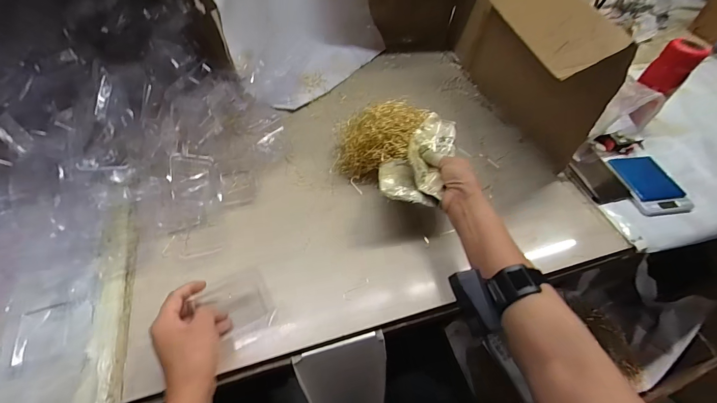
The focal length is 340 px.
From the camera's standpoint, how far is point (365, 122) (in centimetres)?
56.4

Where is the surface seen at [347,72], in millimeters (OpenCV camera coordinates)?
(-28, -321, 837)

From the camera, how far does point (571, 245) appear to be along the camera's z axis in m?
0.661

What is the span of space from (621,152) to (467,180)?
1.658ft

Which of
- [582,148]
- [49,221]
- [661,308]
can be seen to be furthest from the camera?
[661,308]

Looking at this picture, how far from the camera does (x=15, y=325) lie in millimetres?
402

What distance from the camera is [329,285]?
473 mm

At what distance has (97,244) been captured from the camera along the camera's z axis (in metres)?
0.484

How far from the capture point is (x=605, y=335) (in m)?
0.872

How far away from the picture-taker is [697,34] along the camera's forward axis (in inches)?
48.11

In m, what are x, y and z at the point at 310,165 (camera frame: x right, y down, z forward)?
(-0.088, -0.066, 0.622)

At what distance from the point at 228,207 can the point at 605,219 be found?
0.646m

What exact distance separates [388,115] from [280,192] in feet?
0.718

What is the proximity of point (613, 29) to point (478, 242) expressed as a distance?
340 millimetres

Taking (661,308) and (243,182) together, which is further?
(661,308)

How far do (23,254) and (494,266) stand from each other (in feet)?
2.007

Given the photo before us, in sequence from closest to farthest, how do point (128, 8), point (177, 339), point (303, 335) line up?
point (177, 339)
point (303, 335)
point (128, 8)

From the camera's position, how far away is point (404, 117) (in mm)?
548

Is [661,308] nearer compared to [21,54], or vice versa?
[21,54]

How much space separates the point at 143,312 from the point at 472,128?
679 millimetres

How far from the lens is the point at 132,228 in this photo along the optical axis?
1.679 ft

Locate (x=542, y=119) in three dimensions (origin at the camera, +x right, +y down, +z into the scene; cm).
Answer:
(34.7, -15.4, 63.9)
